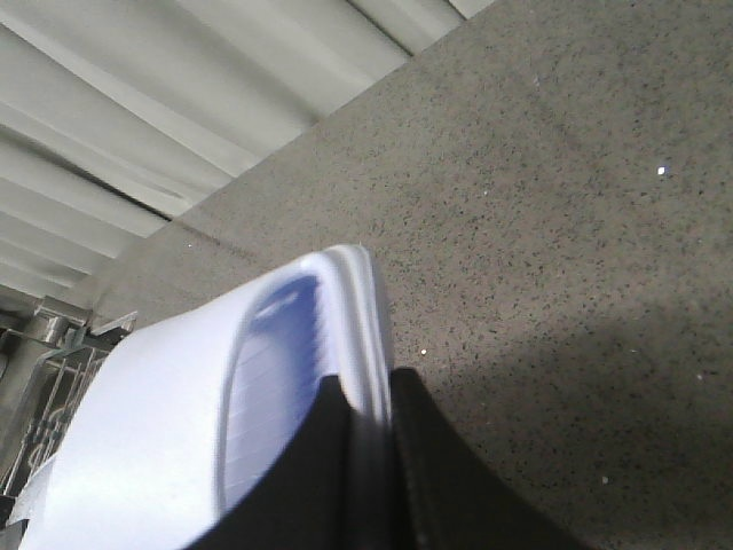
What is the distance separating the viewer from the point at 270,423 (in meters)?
0.165

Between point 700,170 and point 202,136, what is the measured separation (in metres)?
0.635

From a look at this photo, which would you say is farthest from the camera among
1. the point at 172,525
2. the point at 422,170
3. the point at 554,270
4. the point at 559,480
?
the point at 422,170

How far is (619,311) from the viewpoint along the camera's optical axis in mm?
308

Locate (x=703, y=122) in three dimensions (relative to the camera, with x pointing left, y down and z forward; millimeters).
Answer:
(-189, -80, 321)

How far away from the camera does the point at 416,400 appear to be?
3.87 inches

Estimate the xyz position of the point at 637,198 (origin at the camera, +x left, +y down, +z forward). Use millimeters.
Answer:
(-156, -38, 330)

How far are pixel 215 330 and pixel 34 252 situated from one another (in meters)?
1.266

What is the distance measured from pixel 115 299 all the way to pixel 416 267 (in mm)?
804

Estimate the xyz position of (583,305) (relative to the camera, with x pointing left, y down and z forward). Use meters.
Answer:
(-0.123, 0.024, 0.325)

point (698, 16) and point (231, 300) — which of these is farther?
point (698, 16)

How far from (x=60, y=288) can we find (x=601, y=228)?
137.0cm

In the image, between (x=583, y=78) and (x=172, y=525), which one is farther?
(x=583, y=78)

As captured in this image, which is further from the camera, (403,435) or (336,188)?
(336,188)

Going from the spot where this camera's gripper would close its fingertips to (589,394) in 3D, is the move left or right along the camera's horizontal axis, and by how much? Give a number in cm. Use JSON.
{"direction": "right", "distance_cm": 11.5}

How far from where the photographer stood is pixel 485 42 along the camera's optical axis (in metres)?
0.521

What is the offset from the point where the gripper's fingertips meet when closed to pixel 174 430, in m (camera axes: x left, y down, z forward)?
(0.049, 0.009, 0.022)

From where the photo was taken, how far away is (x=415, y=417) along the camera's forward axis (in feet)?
0.300

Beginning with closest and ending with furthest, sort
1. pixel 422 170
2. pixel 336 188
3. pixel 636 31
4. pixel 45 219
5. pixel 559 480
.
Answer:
pixel 559 480, pixel 636 31, pixel 422 170, pixel 336 188, pixel 45 219

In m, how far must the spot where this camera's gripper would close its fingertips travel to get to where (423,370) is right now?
0.285

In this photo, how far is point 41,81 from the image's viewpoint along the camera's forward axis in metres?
0.726

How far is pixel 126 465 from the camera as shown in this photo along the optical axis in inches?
5.61

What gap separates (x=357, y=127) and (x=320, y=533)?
0.602 metres

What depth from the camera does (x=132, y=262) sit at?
1.087 m

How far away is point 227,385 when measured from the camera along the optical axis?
0.458 ft

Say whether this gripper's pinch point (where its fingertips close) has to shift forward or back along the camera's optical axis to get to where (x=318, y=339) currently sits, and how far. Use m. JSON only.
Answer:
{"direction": "forward", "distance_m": 0.042}

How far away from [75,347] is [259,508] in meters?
1.208
